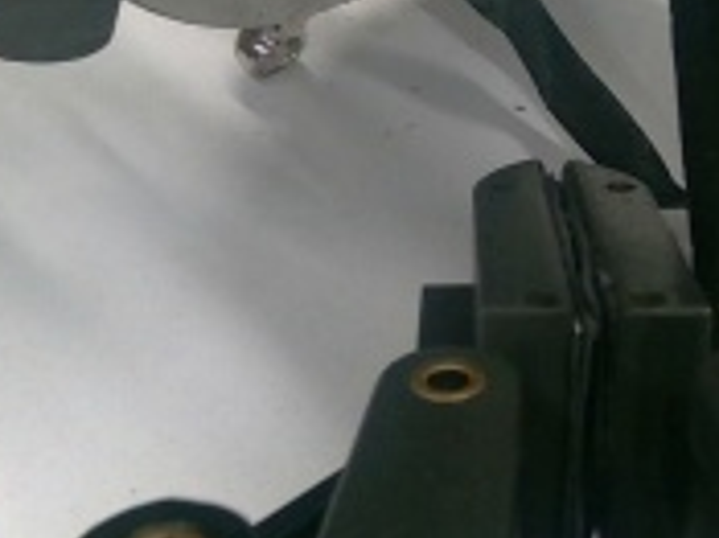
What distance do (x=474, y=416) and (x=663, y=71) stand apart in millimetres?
113

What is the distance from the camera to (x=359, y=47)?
0.543ft

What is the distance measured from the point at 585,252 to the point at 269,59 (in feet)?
0.302

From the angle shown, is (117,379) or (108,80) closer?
(117,379)

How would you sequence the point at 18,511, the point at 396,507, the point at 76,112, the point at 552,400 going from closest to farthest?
1. the point at 396,507
2. the point at 552,400
3. the point at 18,511
4. the point at 76,112

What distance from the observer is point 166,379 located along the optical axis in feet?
0.446

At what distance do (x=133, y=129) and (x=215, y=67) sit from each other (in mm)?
19

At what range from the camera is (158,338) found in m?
0.140

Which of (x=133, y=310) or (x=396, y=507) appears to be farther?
(x=133, y=310)

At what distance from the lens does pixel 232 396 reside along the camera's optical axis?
133 mm

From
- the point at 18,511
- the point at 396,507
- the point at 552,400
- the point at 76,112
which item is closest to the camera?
the point at 396,507

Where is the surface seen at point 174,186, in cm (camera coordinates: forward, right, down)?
(15.3, -3.0, -1.4)

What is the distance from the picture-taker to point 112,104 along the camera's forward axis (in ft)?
0.537

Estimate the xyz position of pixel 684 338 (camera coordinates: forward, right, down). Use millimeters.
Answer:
(74, 28, 6)

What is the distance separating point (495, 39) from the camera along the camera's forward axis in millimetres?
163

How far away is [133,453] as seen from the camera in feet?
0.429

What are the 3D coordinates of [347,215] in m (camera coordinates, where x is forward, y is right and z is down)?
(0.147, -0.002, -0.009)

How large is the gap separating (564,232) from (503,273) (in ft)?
0.039

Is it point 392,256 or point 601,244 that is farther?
point 392,256

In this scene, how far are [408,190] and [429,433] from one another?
88 mm

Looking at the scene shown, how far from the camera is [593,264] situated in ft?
0.272

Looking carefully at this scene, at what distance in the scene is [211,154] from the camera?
0.512 feet

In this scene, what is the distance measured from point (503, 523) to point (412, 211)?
0.307ft
